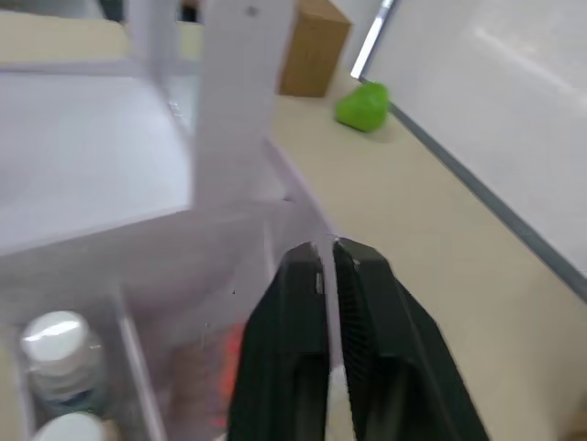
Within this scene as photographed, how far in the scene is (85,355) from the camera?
0.17 meters

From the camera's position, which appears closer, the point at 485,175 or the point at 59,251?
the point at 59,251

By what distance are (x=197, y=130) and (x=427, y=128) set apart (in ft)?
1.96

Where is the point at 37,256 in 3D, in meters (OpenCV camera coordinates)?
(-0.126, 0.019, 0.175)

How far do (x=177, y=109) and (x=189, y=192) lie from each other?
0.09 m

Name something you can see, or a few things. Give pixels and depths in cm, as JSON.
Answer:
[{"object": "bottle caps", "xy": [52, 335], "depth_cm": 15.7}]

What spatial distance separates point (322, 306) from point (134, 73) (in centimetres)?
29.0

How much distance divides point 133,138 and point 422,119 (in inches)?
22.54

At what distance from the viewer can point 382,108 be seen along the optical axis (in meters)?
0.61

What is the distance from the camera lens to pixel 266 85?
6.18 inches

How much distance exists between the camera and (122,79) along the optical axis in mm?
285

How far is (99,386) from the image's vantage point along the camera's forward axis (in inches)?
7.23

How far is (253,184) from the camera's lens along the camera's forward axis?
21.0cm

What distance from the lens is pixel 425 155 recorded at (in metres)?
0.62

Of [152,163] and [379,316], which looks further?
[152,163]

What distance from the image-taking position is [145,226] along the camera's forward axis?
195 millimetres

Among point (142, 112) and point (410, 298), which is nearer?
point (410, 298)

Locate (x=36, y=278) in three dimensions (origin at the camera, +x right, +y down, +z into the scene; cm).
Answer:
(-13.4, 3.1, 18.4)
